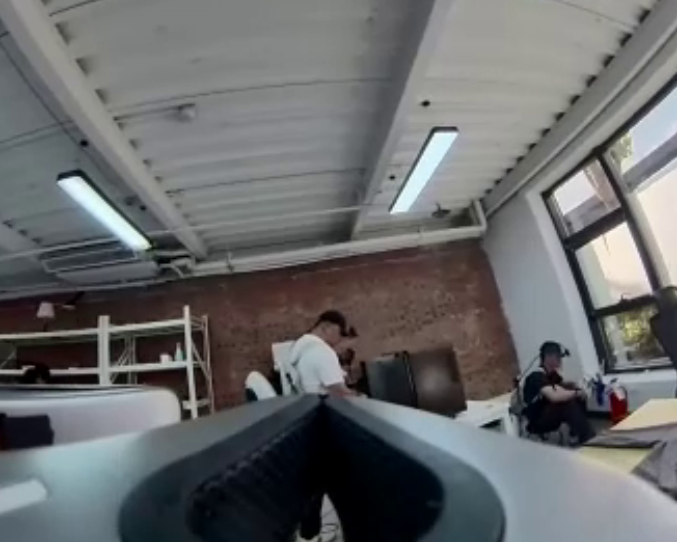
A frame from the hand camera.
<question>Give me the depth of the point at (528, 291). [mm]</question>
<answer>3397 mm or so.</answer>
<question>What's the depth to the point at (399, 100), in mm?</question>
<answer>It's roughly 1705 mm from the lens.</answer>
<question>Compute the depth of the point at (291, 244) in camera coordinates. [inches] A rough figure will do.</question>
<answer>The camera is 156 in from the point at (291, 244).</answer>
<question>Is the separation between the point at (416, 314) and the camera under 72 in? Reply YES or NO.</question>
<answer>NO.</answer>
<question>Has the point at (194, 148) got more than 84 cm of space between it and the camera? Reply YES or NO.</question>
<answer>YES.</answer>
